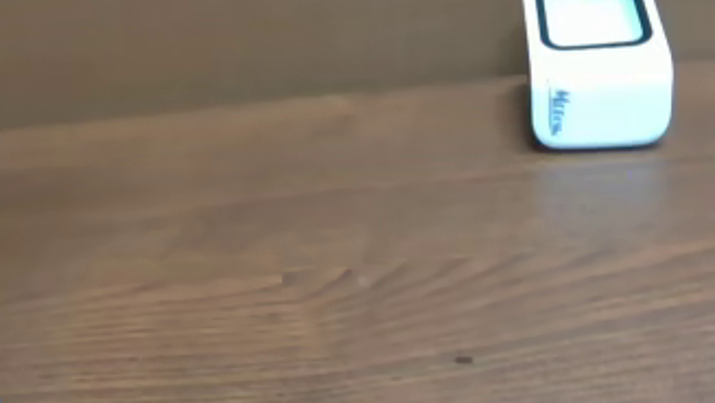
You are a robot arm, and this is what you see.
For this image, determine the depth of the spot at pixel 571,250. [metres] Return JSON.
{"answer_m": 0.393}
So which is further, the spot at pixel 79,344 or the spot at pixel 370,217? Return JSON.
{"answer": "spot at pixel 370,217"}
please estimate depth for the spot at pixel 366,248
[metres] Return JSON.
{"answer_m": 0.420}
Which object has the greater depth, the spot at pixel 368,209 or the spot at pixel 652,270? Return JSON.
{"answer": "spot at pixel 368,209"}
Need depth of the spot at pixel 643,95 from the camera. [metres] Return JSON.
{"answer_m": 0.456}
In the actual world, the spot at pixel 370,217 is how far from the spot at pixel 652,270? [metres] Return JSON.
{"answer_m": 0.167}
Determine the distance from the spot at pixel 79,344 to the spot at pixel 368,209. [metres] Return JSON.
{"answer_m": 0.187}
